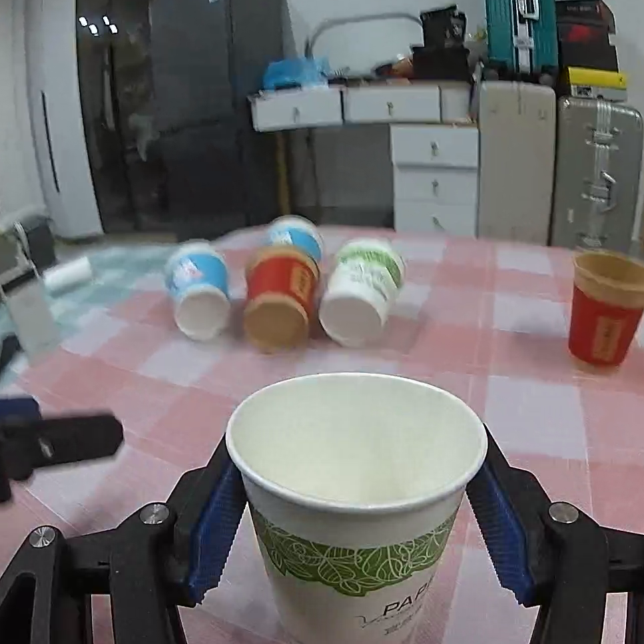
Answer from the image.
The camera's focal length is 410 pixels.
Input: Suppose a bug flipped the camera feed horizontally. Would the red cup at (613, 286) then show up to the right or left of the white cup at (365, 280)?
Output: left
Input: For the white cup at (365, 280) to have a smaller x coordinate than the red cup at (613, 286), which way must the x-axis increase across the image: right or left?
Output: right
